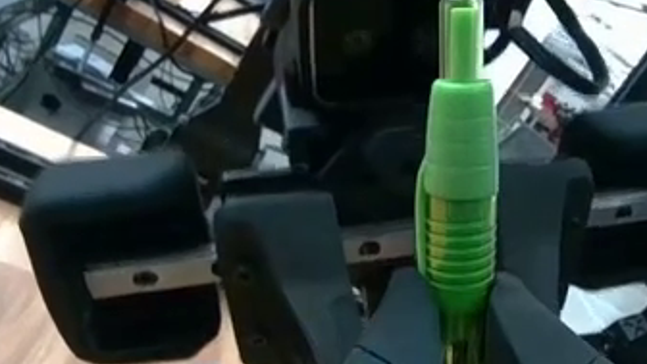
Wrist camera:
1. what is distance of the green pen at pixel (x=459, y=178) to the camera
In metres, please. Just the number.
0.091
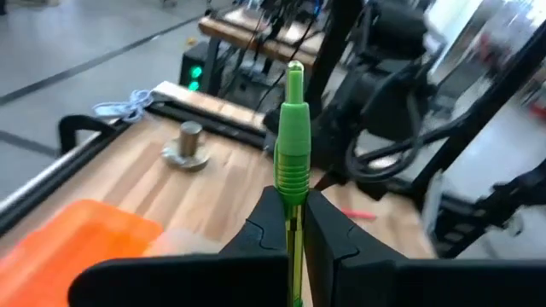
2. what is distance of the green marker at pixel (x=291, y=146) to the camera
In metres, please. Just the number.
0.093
